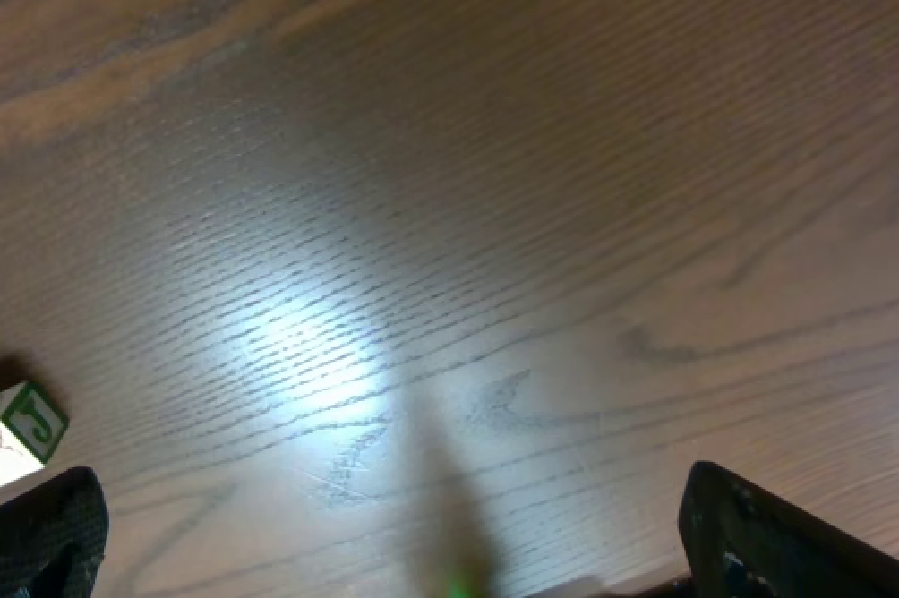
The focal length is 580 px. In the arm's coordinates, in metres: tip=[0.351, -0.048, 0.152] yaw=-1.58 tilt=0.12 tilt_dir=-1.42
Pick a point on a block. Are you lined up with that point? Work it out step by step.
Block: pixel (2, 441)
Where the gripper would land: (338, 230)
Gap right in the image ~ -0.142 m
Gap up in the image ~ -0.079 m
Image right, in the arm's axes = (cos(yaw), sin(yaw)) = (cos(-1.58), sin(-1.58)) = (-0.009, -1.000)
Image up, in the arm's axes = (-sin(yaw), cos(yaw)) = (1.000, -0.009)
Move = gap right * image right + gap up * image up = -0.142 * (-0.009, -1.000) + (-0.079) * (1.000, -0.009) = (-0.078, 0.143) m
New position = tip + move = (0.351, -0.048) + (-0.078, 0.143) = (0.273, 0.095) m
Distance to move = sqrt((-0.078)**2 + 0.143**2) = 0.163 m
Lined up (within 0.02 m)? 0.163 >= 0.02, so no
